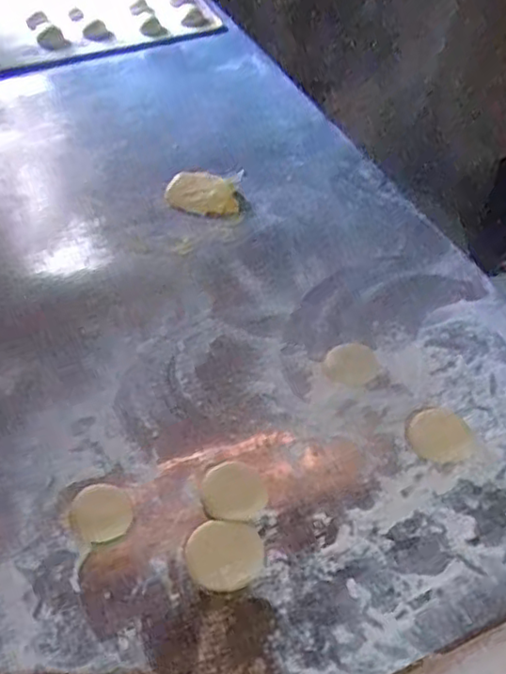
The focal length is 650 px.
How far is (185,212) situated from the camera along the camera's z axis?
2.927 feet

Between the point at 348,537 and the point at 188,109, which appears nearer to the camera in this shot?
the point at 348,537

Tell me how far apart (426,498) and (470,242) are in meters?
1.68

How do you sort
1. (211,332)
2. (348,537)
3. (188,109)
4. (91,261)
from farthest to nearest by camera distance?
(188,109) > (91,261) > (211,332) > (348,537)

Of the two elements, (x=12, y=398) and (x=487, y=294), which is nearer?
(x=12, y=398)

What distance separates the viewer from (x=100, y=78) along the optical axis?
1.23 m

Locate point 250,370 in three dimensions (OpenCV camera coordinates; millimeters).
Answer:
(-3, 37, 704)

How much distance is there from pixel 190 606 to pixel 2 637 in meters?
0.15

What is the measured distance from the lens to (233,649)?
498 millimetres

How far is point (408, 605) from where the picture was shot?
521 millimetres

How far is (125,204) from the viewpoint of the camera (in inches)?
36.48

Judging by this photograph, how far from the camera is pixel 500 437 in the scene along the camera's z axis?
2.072ft

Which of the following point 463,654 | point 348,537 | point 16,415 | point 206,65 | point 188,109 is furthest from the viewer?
point 206,65

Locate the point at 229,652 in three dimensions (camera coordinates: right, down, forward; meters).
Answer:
(-0.018, 0.249, 0.497)

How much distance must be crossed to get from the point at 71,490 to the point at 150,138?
2.084ft

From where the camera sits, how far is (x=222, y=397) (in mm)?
679

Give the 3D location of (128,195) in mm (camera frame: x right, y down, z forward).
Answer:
(-180, -202, 940)

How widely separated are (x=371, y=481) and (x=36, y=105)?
956 millimetres

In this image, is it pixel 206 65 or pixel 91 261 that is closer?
pixel 91 261

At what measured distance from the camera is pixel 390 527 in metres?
0.57

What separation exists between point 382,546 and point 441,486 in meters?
0.09

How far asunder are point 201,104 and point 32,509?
73.1 cm

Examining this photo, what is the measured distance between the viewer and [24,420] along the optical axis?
662 mm
